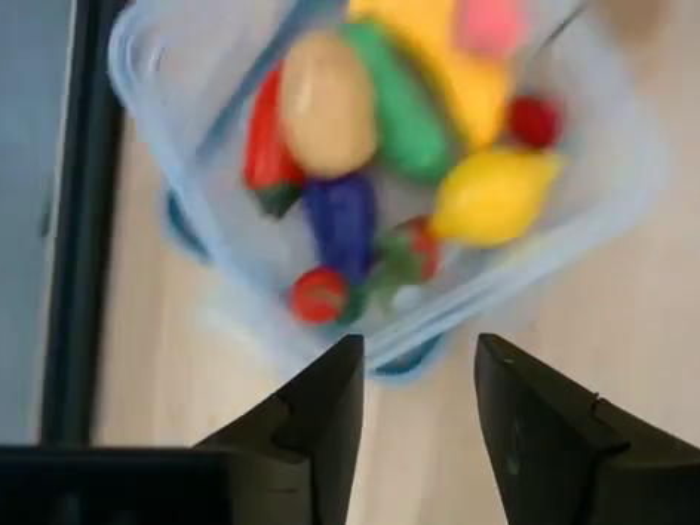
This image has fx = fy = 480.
Would a ruler show the yellow lemon located at (494, 190) as wider than 9cm? Answer: No.
The purple eggplant — how long is it? Measure in centimetres. Answer in a sentence. Answer: It's about 4.6cm long.
the purple eggplant how wide
Measure in centimetres. Tell me briefly. Answer: Looks like 2.7cm.
